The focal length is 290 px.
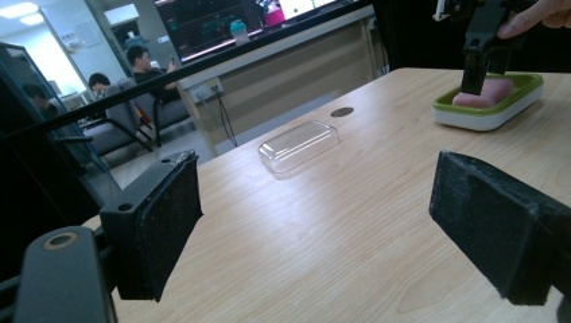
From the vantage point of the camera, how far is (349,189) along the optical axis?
0.39 m

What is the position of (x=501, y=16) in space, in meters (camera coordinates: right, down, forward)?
(0.239, -0.161, 0.321)

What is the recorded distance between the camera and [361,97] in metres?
0.65

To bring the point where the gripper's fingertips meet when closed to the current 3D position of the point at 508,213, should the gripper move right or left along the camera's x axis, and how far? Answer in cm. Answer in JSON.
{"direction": "right", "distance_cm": 4.3}

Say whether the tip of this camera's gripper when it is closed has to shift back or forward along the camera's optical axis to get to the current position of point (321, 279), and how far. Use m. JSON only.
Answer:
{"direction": "forward", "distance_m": 0.169}

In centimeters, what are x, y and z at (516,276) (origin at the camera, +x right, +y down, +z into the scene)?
(5.4, 2.7, 6.7)

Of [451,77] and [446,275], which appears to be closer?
[446,275]

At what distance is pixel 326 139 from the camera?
1.698ft

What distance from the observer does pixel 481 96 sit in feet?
1.27

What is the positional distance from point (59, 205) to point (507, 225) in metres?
1.41

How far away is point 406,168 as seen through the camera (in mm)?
383

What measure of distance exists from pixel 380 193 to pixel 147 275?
327 millimetres

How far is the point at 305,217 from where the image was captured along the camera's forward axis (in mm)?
367

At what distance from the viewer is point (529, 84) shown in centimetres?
38.9

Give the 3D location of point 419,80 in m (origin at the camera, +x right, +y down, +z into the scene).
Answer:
(0.287, -0.176, 0.625)

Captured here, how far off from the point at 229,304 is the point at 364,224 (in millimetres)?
164

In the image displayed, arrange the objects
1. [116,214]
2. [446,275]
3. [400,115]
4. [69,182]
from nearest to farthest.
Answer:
[116,214]
[446,275]
[400,115]
[69,182]

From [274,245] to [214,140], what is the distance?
137.9 cm

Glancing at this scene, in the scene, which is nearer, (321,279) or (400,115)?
(321,279)

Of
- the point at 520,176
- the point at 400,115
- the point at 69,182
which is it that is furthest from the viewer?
the point at 69,182

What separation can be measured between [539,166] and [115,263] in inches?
15.64

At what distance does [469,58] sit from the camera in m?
0.35

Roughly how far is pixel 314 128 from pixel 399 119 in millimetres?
152

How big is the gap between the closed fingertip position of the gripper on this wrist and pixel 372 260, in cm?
20.6

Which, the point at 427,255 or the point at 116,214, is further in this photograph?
the point at 427,255

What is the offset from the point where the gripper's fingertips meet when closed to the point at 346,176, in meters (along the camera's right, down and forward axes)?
(0.076, 0.019, 0.300)

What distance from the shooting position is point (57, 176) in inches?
43.25
